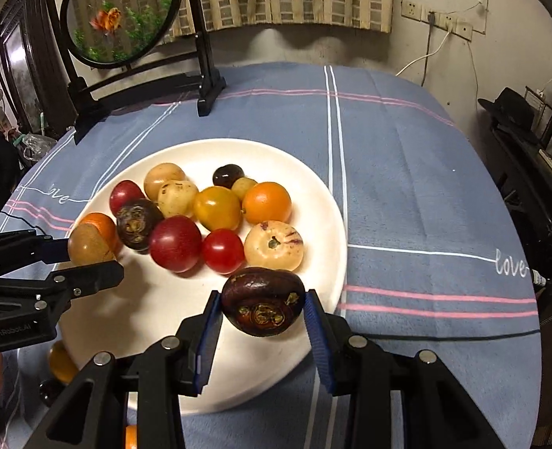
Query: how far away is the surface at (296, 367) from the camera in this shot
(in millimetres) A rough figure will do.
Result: approx. 136 mm
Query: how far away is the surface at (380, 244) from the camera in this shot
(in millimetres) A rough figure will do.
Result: approx. 184 mm
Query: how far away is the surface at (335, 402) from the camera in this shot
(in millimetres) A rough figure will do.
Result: approx. 119 mm
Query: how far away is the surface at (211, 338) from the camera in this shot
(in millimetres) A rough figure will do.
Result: approx. 88 mm
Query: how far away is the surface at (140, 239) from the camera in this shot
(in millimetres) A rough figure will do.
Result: approx. 180 mm
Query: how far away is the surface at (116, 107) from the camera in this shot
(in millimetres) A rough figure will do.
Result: approx. 415 mm
